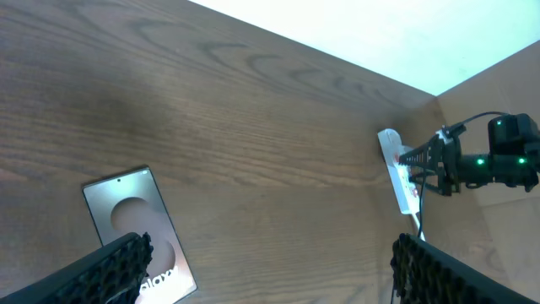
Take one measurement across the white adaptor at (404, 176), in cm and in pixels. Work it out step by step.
Actual span ≈ 23.0 cm
Opposite edges: (390, 129), (419, 224)
Span in the image = √((419 - 390)² + (224 - 129)²) = 99 px
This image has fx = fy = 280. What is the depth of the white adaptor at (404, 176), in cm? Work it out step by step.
Depth = focal length × actual span / span in the image = 280 × 23.0 / 99 = 65.1 cm
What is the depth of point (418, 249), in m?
0.09
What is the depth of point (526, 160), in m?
0.46
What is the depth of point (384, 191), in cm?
61.9
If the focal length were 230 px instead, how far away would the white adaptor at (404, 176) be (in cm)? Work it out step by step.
Depth = focal length × actual span / span in the image = 230 × 23.0 / 99 = 53.4 cm
